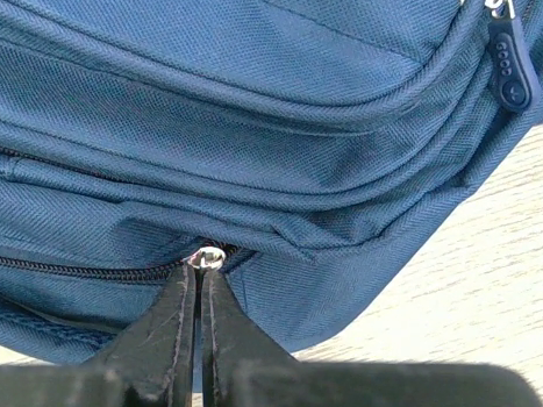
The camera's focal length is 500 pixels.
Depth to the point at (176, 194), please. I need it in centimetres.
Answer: Depth: 14.2 cm.
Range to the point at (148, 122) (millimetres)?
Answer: It's 136 mm away.
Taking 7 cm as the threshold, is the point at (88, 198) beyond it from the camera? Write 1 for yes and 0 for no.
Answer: 1
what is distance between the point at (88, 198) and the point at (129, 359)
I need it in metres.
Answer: approx 0.075 m
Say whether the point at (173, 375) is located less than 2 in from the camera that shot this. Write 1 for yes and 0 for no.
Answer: 0
